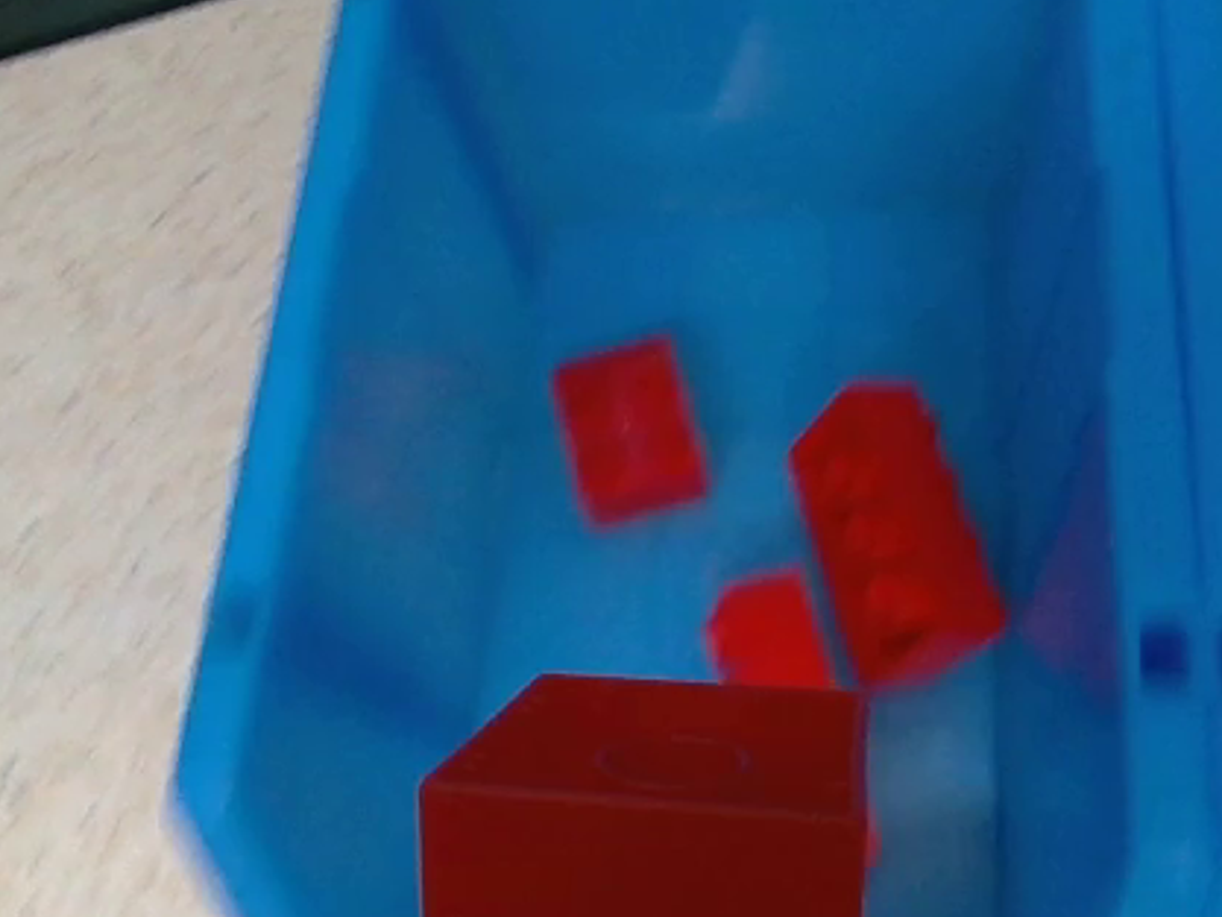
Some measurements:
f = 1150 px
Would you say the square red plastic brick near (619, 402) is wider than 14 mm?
Yes.
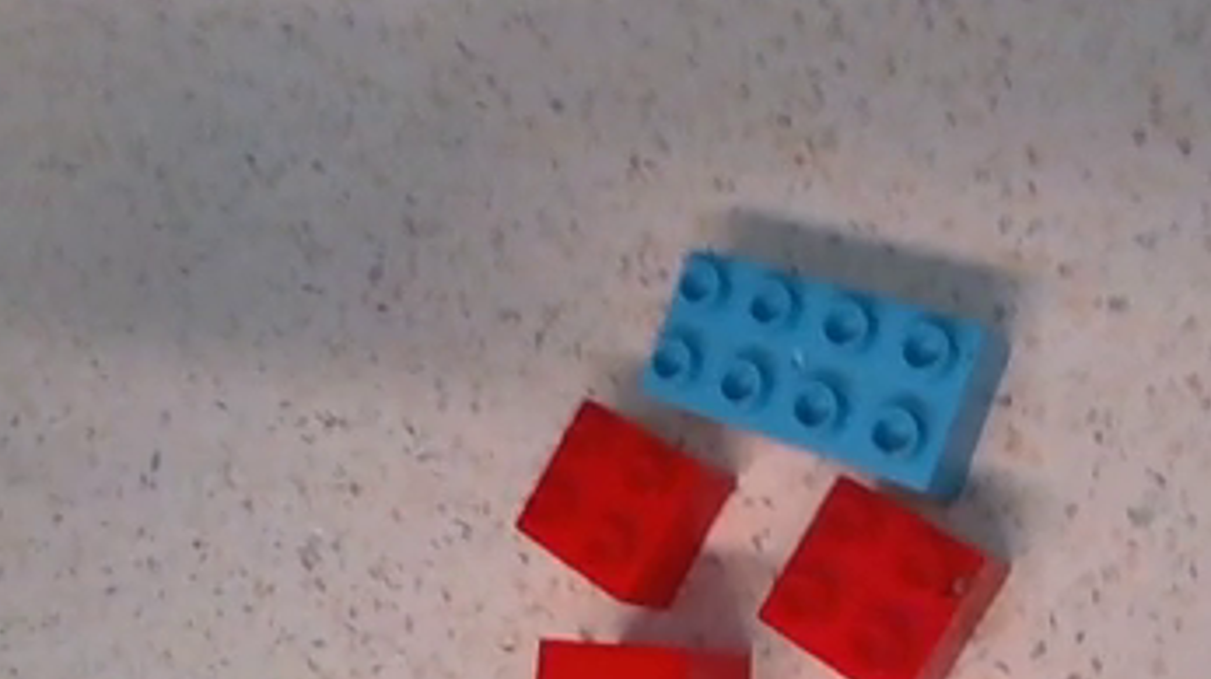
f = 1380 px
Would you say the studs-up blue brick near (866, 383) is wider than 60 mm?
No.
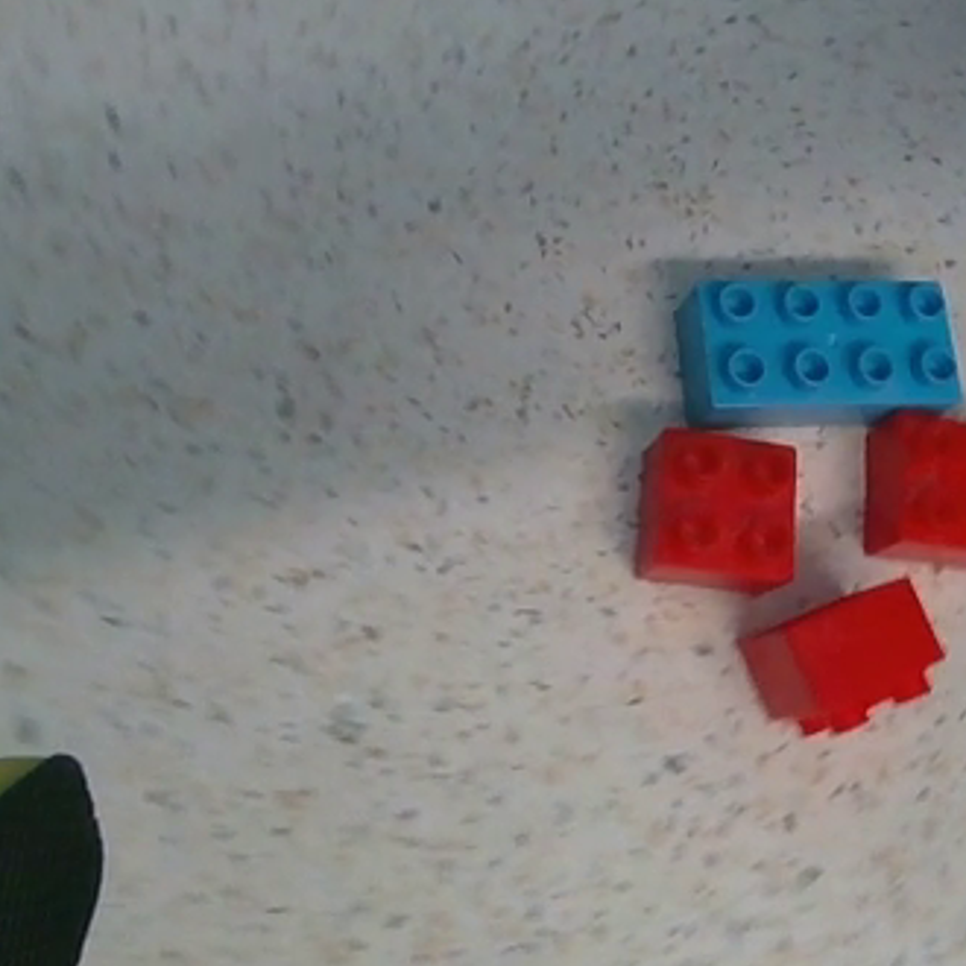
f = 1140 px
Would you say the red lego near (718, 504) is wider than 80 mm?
No.
